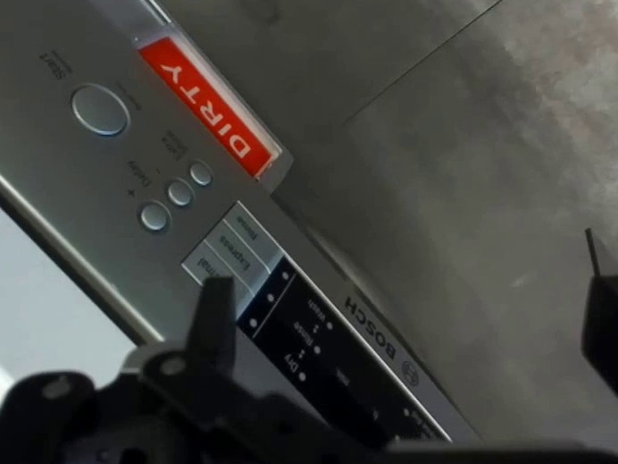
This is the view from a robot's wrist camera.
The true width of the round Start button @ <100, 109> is 0.022 metres.
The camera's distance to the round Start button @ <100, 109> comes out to 0.237 metres.
